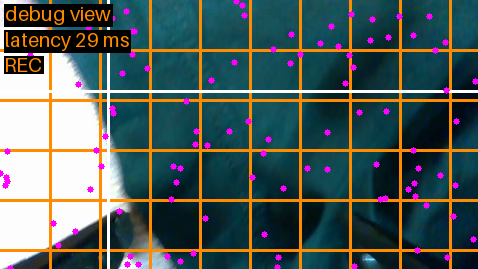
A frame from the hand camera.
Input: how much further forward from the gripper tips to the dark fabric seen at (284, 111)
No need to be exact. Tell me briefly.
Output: Something like 3 centimetres.
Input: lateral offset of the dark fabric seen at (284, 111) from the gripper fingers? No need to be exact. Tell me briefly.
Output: About 2 centimetres right, I think.
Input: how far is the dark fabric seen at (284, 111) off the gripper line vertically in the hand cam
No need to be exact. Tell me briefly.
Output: 3 centimetres up in the tool frame.
